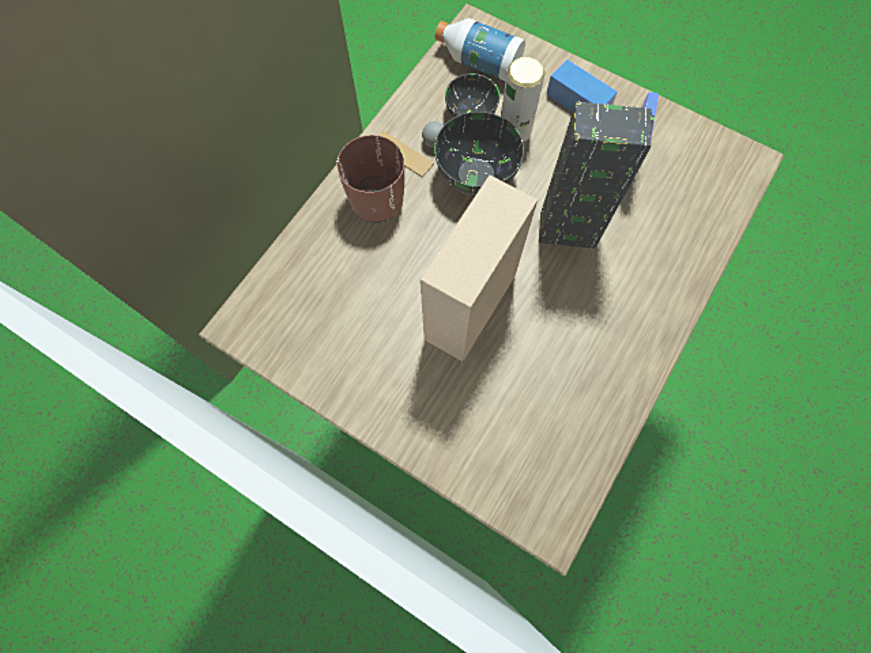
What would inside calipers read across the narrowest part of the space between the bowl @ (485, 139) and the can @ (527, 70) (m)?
~0.012 m
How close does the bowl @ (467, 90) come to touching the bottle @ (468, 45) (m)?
~0.022 m
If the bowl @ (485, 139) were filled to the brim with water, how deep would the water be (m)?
~0.065 m
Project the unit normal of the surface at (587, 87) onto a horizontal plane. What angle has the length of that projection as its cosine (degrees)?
~90 deg
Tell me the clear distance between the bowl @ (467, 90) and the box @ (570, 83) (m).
~0.086 m
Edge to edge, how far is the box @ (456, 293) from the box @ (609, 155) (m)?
~0.065 m
